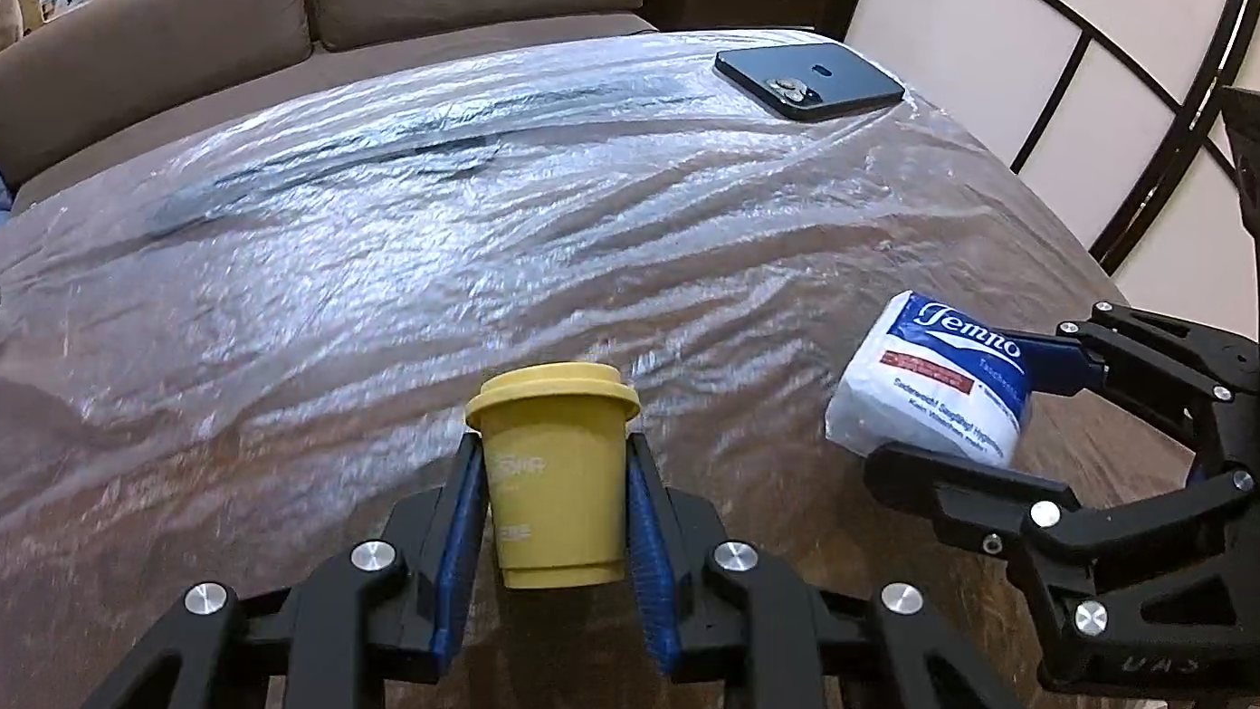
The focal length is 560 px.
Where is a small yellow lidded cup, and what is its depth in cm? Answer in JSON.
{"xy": [554, 483], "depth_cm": 9.8}
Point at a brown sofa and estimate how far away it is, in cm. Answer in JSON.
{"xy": [320, 4], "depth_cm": 110.1}
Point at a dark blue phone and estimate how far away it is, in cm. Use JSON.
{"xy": [809, 82], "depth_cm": 27.5}
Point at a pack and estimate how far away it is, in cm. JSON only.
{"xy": [931, 379], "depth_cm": 10.5}
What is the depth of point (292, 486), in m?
0.126
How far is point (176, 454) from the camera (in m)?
0.127
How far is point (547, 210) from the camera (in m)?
0.193
